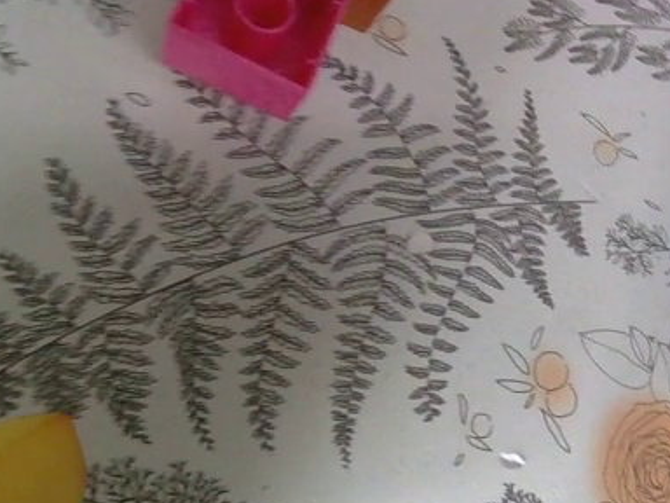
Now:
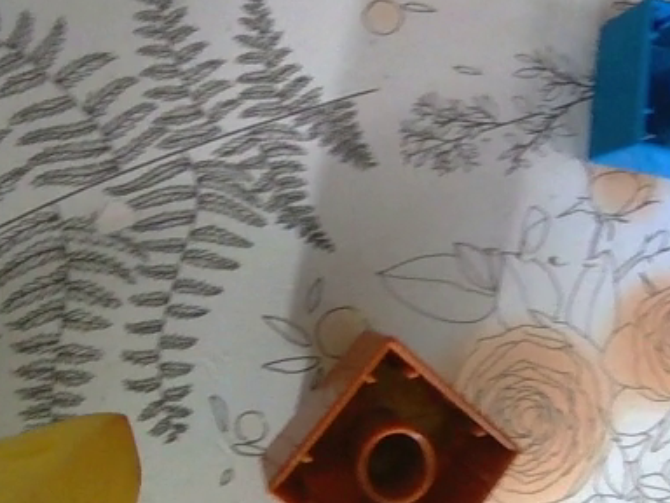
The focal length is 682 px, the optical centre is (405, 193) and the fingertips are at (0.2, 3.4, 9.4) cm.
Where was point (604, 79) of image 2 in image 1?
out of view
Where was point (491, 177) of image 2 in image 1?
[658, 285]
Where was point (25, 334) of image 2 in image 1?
[348, 310]
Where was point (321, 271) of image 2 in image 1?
[543, 321]
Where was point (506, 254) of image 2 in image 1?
[661, 344]
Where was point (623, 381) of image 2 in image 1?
out of view
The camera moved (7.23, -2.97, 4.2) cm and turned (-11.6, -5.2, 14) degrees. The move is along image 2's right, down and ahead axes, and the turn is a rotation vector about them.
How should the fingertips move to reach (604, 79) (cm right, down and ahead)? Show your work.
Match in image 1: out of view, so can't triangulate
Depth by eye ≈ 15.1 cm
Right of the camera = (x - centre x) · depth / focal length = (604 - 405) · 15.1 / 682 = 4.4 cm
Down from the camera = (y - centre y) · depth / focal length = (79 - 193) · 15.1 / 682 = -2.5 cm
Offset = (right, down, depth) - fingertips = (4.4, -2.5, 15.1) - (0.2, 3.4, 9.4) = (4.2, -5.9, 5.7) cm
Would closing now pinch that exact spot? no
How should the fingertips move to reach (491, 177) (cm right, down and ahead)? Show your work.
Match in image 1: (658, 285)
Lens distortion: small
With the camera's turn undone = (658, 285) rotated by (11.6, 5.2, -14) degrees = (730, 74)
Shift in x = 730 - 491 = 239 px
Pixels from centre = 730 - 405 = 325 px
Depth = (focal length · move right - pixels from centre · move ahead) / shift = (682 · 7.23 - 325 · 4.2) / 239 = (4930.86 - 1365) / 239 = 3565.86 / 239 = 14.9 cm
Right of the camera = (x - centre x) · depth / focal length = (491 - 405) · 14.9 / 682 = 1.9 cm
Down from the camera = (y - centre y) · depth / focal length = (177 - 193) · 14.9 / 682 = -0.3 cm
Offset = (right, down, depth) - fingertips = (1.9, -0.3, 14.9) - (0.2, 3.4, 9.4) = (1.7, -3.7, 5.5) cm
Would closing now pinch that exact spot? no
